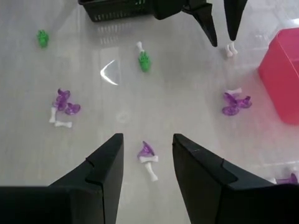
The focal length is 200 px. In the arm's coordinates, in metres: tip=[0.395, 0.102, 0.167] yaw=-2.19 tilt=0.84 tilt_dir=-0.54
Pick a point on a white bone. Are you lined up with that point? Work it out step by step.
White bone: at (150, 170)
Where the gripper would land if lowered vertically: (154, 186)
Gap right in the picture: about -0.003 m
Gap up in the picture: about 0.018 m
Picture right, in the arm's axes = (cos(yaw), sin(yaw)) = (cos(-2.19), sin(-2.19)) = (-0.580, -0.814)
Picture up, in the arm's axes = (-sin(yaw), cos(yaw)) = (0.814, -0.580)
Move = gap right * picture right + gap up * picture up = -0.003 * (-0.580, -0.814) + 0.018 * (0.814, -0.580) = (0.016, -0.008) m
Goal = tip + move = (0.395, 0.102) + (0.016, -0.008) = (0.411, 0.094) m
Length of the move = sqrt(0.016^2 + (-0.008)^2) = 0.018 m
Lined up (within 0.02 m)? 0.018 < 0.02, so yes
